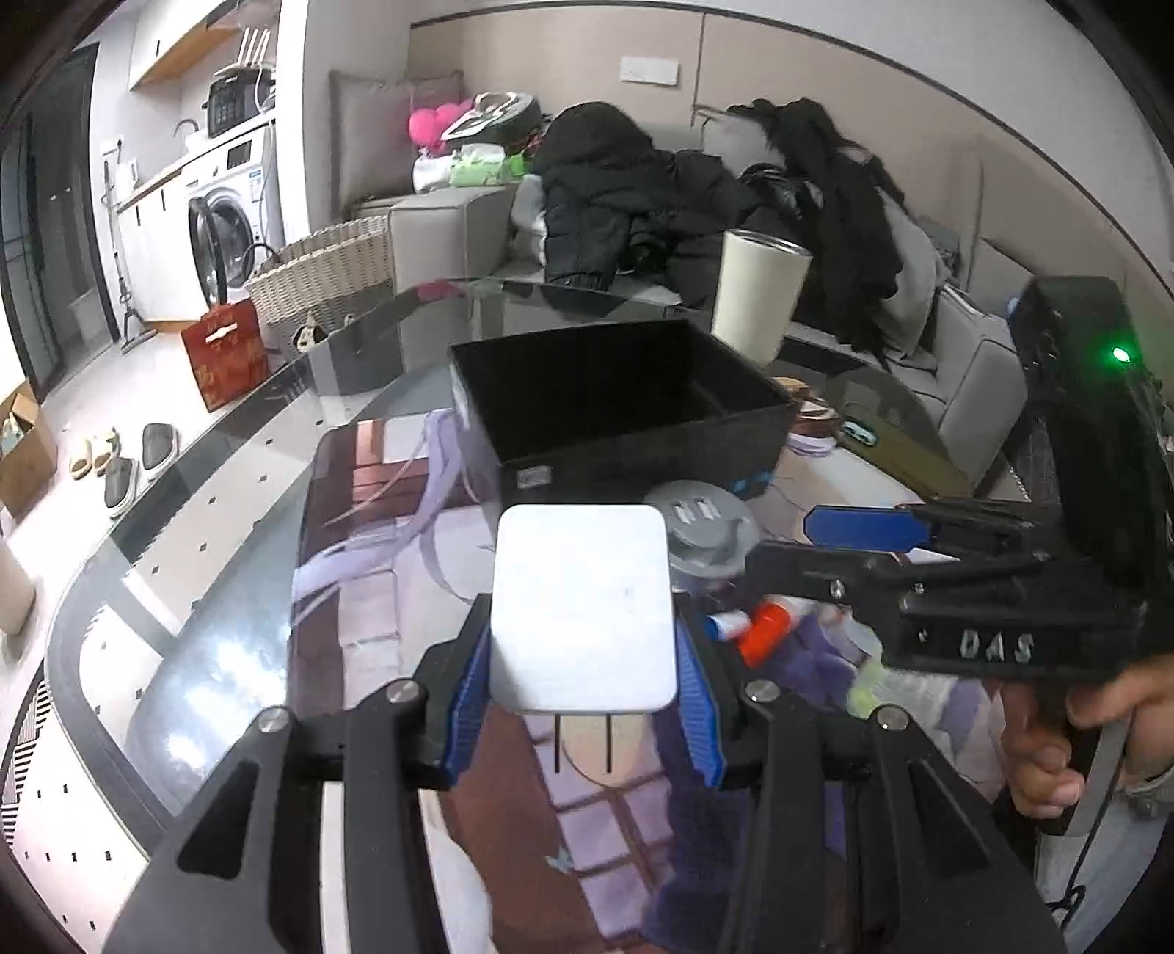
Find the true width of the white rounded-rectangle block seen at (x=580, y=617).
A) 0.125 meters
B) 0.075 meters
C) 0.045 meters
C) 0.045 meters
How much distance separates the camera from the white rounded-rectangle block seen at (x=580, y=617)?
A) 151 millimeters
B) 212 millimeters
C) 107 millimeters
C) 107 millimeters
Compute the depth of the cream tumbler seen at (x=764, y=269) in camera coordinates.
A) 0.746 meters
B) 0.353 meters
B) 0.353 meters
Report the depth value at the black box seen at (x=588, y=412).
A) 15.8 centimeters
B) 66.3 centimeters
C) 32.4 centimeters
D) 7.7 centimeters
C) 32.4 centimeters
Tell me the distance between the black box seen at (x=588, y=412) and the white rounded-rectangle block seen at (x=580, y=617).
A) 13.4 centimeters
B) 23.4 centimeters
B) 23.4 centimeters
